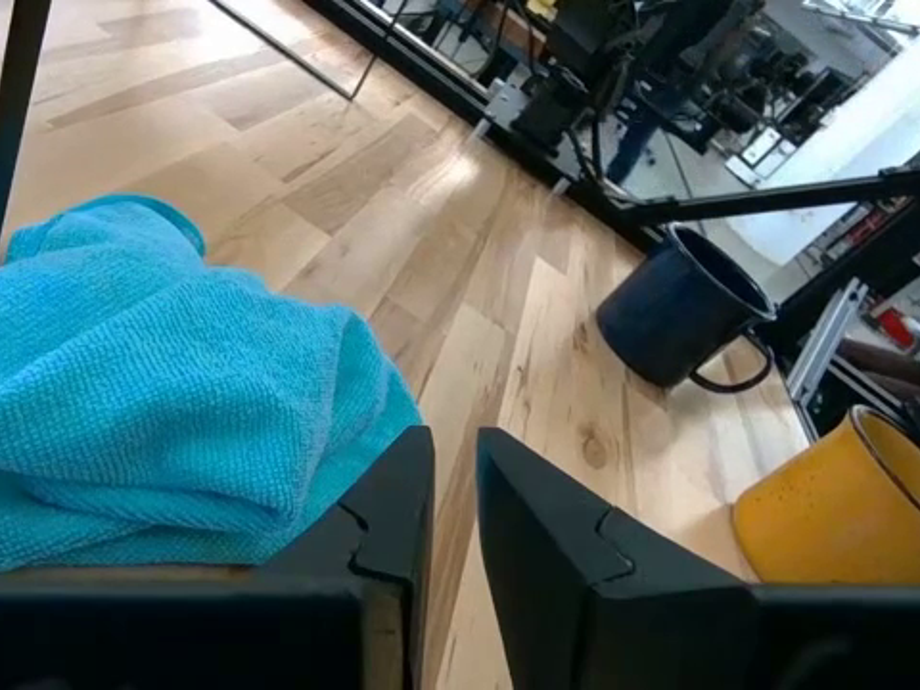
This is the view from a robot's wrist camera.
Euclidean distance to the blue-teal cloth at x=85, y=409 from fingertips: 10.6 centimetres
